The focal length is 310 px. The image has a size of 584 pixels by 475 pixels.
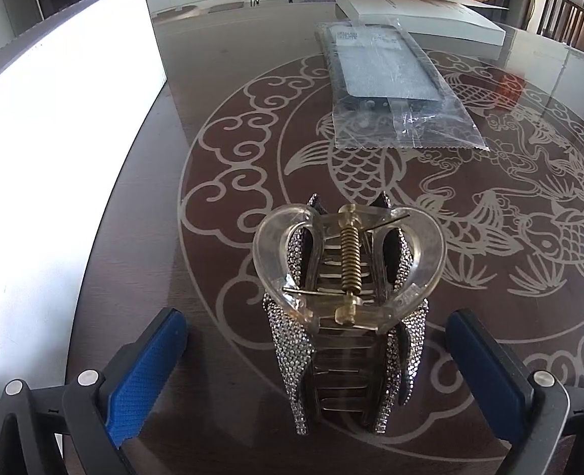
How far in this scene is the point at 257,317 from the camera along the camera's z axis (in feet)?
0.40

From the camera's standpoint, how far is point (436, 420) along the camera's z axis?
0.309ft

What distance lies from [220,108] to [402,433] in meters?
0.22

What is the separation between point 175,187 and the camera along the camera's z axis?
6.56 inches

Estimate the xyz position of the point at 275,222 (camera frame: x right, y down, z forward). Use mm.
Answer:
(-5, -4, 86)

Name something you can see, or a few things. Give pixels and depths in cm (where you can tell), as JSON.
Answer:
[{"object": "long white box", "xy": [422, 12], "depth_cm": 27.9}, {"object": "dark glass table", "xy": [231, 469]}, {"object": "bright white panel", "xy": [19, 156]}, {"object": "clear plastic bag", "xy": [392, 86]}]

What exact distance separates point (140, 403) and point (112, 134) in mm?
159

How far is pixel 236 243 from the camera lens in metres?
0.14

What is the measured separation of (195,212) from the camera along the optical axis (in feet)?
0.51

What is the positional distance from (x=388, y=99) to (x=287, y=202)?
105mm

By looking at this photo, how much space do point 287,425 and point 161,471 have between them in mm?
56

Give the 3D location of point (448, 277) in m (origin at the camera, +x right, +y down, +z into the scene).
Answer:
(0.070, 0.018, 0.126)

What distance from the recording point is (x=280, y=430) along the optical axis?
9.8 cm

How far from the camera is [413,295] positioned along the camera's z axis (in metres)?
0.07

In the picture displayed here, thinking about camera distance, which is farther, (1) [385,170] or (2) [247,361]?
(1) [385,170]

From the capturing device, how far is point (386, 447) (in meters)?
0.09

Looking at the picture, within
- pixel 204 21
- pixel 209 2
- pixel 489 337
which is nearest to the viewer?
pixel 489 337

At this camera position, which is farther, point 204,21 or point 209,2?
point 209,2
